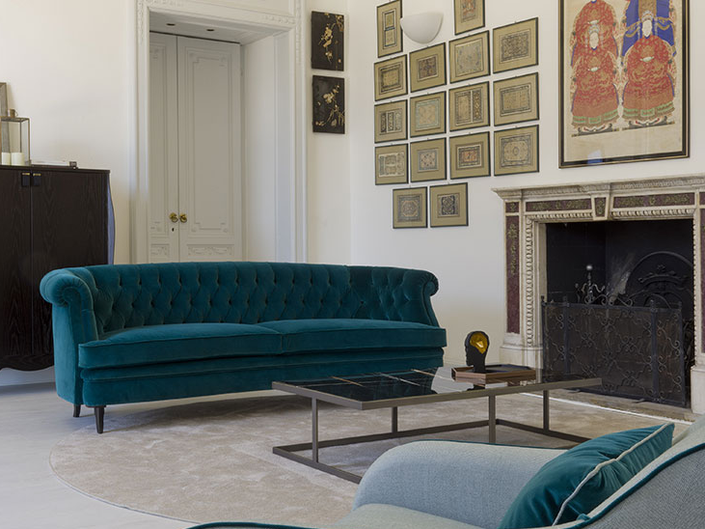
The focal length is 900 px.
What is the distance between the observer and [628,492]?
1093 mm

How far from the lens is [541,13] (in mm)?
5873

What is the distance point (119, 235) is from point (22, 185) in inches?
40.8

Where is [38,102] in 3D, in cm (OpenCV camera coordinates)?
(-212, -109, 597)

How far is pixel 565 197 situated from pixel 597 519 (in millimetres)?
4619

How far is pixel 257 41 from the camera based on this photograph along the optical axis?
7.48 meters

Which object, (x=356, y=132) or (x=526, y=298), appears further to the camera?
(x=356, y=132)

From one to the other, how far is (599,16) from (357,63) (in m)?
2.42

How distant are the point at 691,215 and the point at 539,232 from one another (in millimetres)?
1130

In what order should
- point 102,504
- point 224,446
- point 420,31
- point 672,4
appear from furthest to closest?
point 420,31, point 672,4, point 224,446, point 102,504

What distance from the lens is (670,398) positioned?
198 inches

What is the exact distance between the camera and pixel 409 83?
6.90 metres

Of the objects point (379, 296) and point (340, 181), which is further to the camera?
point (340, 181)

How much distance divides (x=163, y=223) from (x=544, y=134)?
312 centimetres

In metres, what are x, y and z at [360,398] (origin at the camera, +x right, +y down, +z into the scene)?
(0.03, 0.49, 3.34)

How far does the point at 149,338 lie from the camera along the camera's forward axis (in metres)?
4.42

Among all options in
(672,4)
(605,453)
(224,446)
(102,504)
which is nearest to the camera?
(605,453)

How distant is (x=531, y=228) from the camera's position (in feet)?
19.2

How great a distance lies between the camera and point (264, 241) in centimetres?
751

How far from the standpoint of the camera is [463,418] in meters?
4.69

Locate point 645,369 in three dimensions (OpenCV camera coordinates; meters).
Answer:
(1.65, 0.59, 5.15)

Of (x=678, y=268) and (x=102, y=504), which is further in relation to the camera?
(x=678, y=268)

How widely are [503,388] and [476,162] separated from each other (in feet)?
9.83
